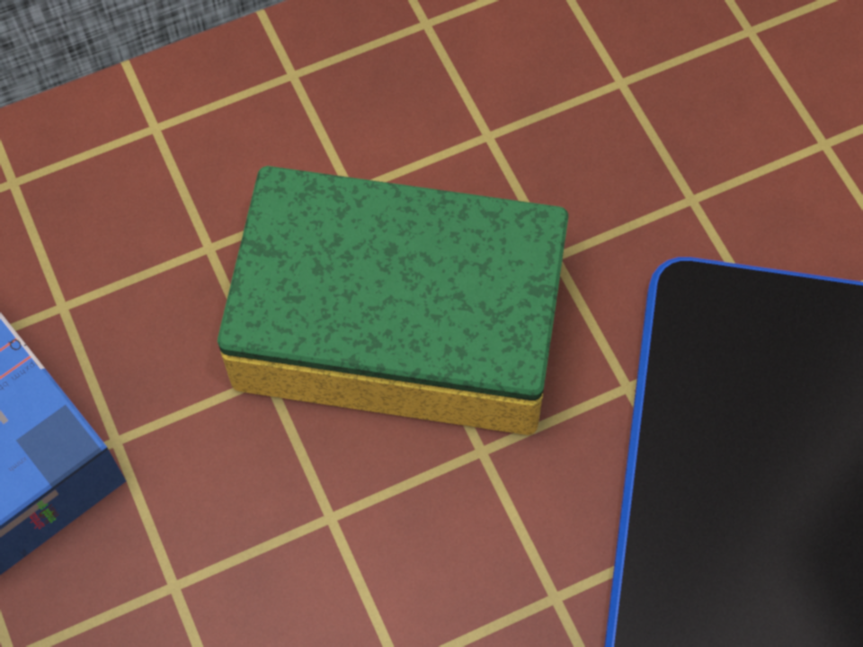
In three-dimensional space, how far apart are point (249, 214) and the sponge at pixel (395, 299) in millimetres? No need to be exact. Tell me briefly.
Straight-line distance, point (249, 214) to the sponge at pixel (395, 299): 47 millimetres.
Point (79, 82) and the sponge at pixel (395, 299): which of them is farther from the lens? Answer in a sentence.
Between point (79, 82) and the sponge at pixel (395, 299), the more distant from the lens is point (79, 82).
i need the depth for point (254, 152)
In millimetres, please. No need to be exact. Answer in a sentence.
The image puts point (254, 152) at a depth of 466 millimetres.
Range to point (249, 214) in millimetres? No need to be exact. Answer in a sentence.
The estimated depth of point (249, 214) from the camera is 421 millimetres.
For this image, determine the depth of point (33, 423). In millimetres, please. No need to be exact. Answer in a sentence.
The z-distance from the camera to point (33, 423) is 400 millimetres.
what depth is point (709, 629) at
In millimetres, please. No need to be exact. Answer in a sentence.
Point (709, 629) sits 397 millimetres from the camera.
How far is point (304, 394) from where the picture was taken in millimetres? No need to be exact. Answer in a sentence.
In camera coordinates, point (304, 394) has a depth of 426 millimetres.
